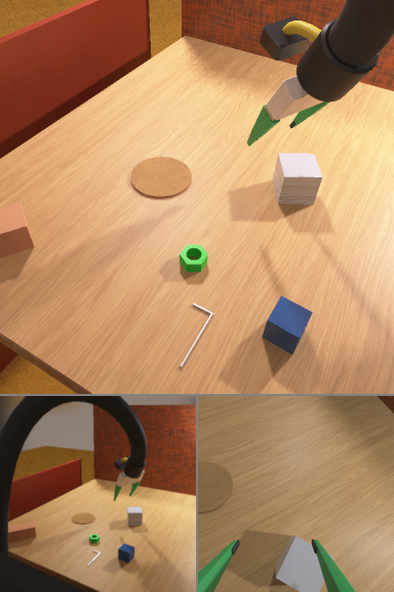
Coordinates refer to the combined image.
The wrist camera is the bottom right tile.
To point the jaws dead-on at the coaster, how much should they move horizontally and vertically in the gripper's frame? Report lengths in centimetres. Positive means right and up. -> (-14.0, 3.5)
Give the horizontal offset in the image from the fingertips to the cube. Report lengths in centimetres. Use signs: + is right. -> 2.8
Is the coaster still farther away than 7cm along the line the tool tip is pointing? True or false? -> true
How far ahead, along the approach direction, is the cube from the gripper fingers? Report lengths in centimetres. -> 2.5
